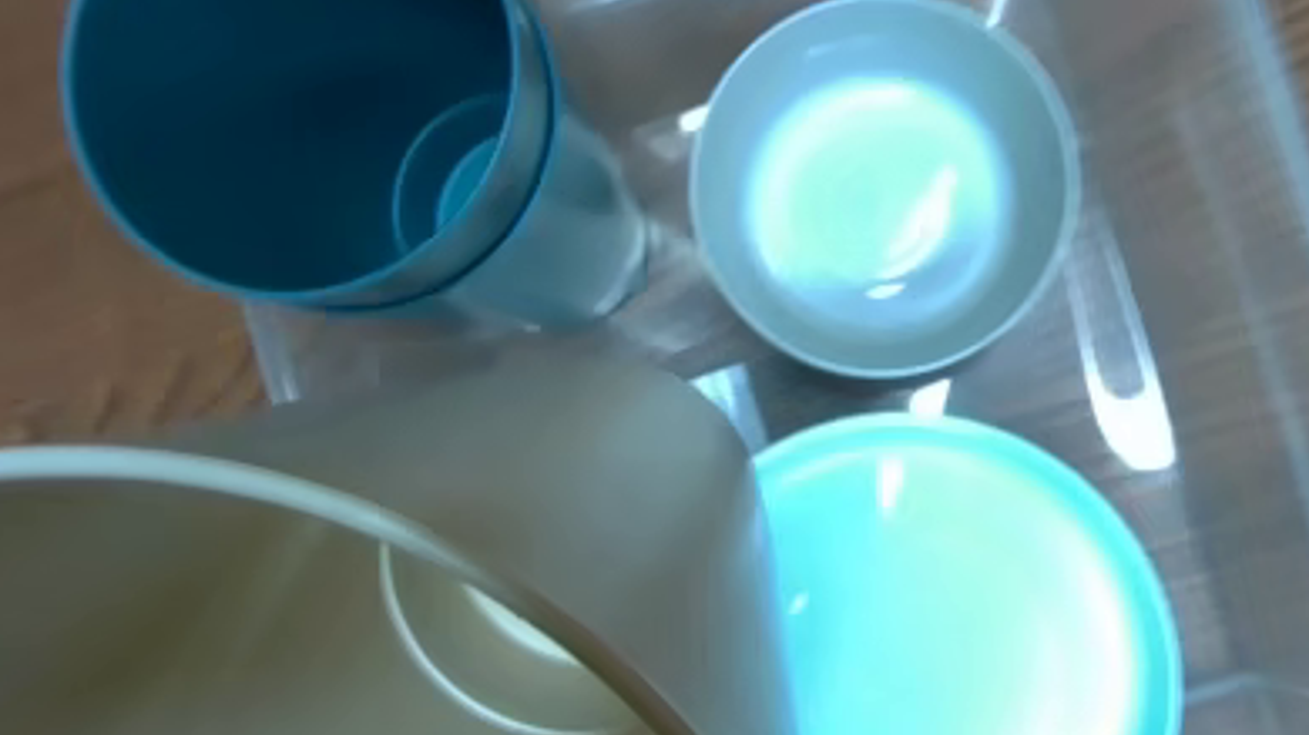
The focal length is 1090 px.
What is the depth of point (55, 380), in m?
0.423
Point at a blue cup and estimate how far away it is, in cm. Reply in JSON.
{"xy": [307, 41], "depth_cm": 26.9}
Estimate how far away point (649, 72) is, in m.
0.383
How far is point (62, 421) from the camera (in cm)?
42.2
